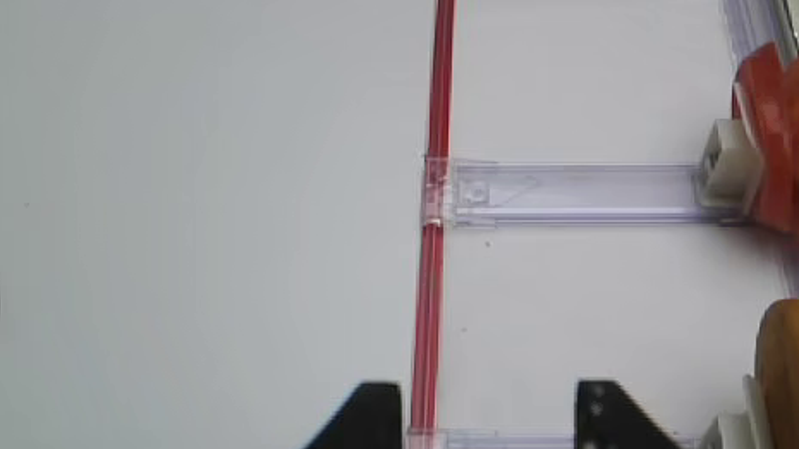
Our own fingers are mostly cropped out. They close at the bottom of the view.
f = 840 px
Question: What lateral offset do the fingertips have to make up to be aligned with the red strip @ (x=430, y=284)? Answer in a sentence.
Answer: The side-to-side move that centers the gripper on the red strip @ (x=430, y=284) is 23 millimetres to the left.

Question: How much further along its pointing direction must the tool tip go to reach the level of the red strip @ (x=430, y=284)? Answer in a sentence.
Answer: To be level with the red strip @ (x=430, y=284), the gripper must still advance 249 millimetres.

